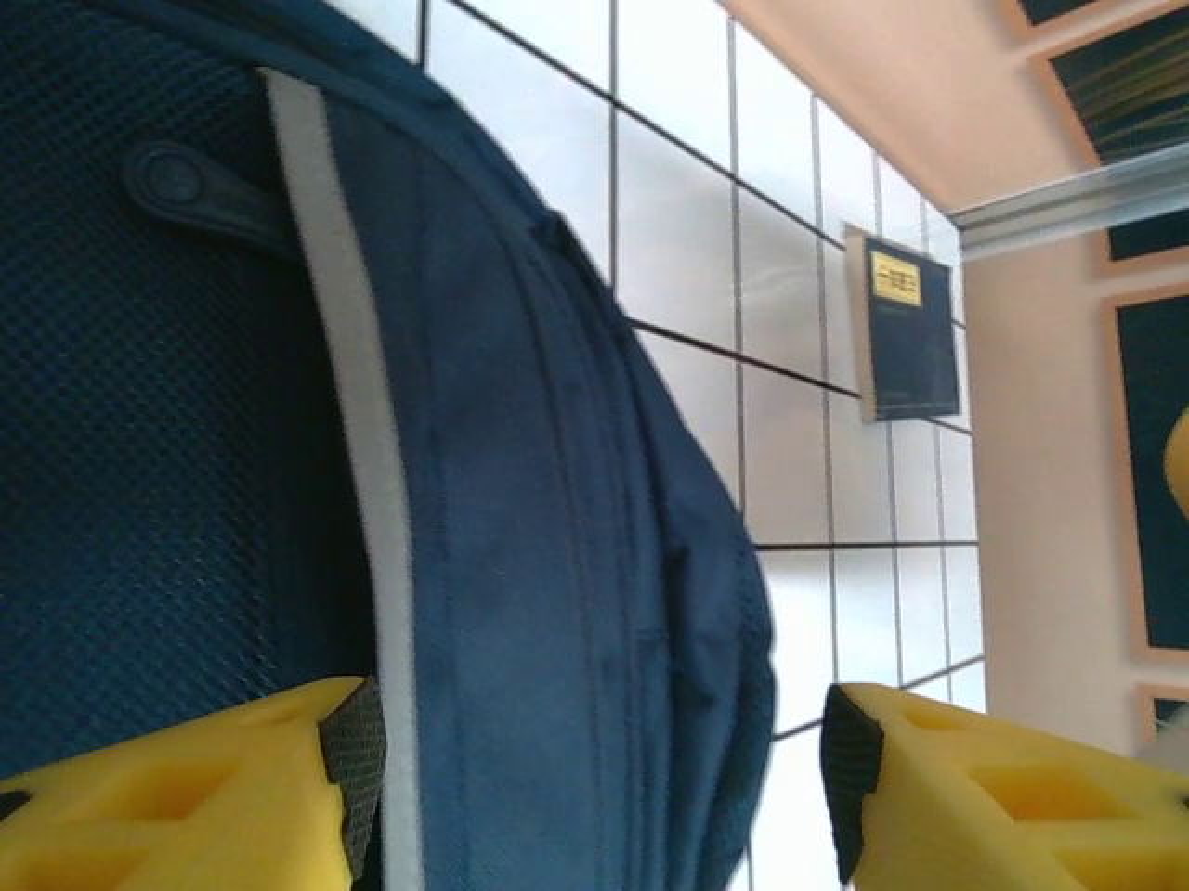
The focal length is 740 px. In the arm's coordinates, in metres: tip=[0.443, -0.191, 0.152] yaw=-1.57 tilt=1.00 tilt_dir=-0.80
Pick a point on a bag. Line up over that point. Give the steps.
Bag: pixel (236, 362)
Spot straight below the gripper: (325, 668)
Error right in the picture ≈ -0.020 m
Error up in the picture ≈ 0.057 m
Picture right, in the arm's axes = (cos(yaw), sin(yaw)) = (cos(-1.57), sin(-1.57)) = (0.001, -1.000)
Picture up, in the arm's axes = (-sin(yaw), cos(yaw)) = (1.000, 0.001)
Move = error right · picture right + error up · picture up = -0.020 · (0.001, -1.000) + 0.057 · (1.000, 0.001) = (0.057, 0.020) m
Goal = tip + move = (0.443, -0.191) + (0.057, 0.020) = (0.500, -0.171) m
Length of the move = √(0.057² + 0.020²) = 0.060 m
Lined up already (within 0.02 m)? 0.060 ≥ 0.02, so no
